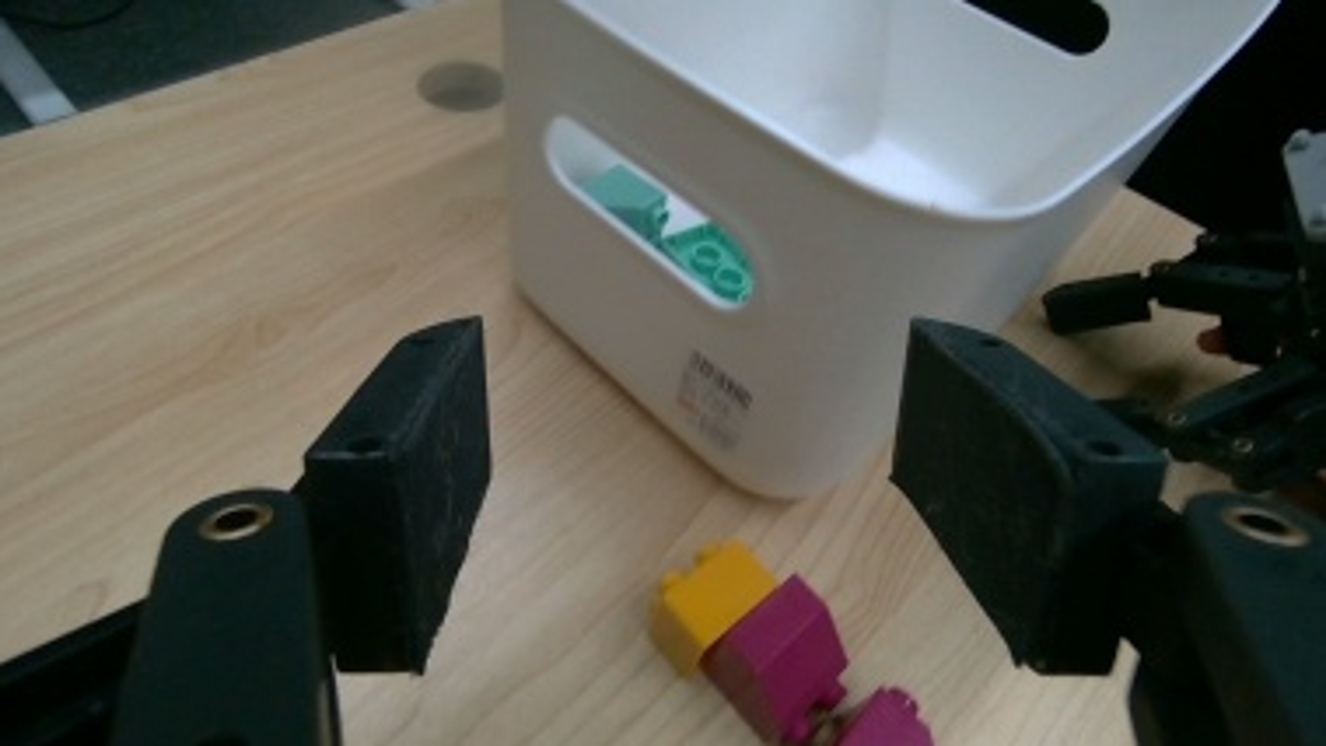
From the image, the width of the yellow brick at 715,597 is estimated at 2.2 cm.
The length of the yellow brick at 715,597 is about 3.9 cm.
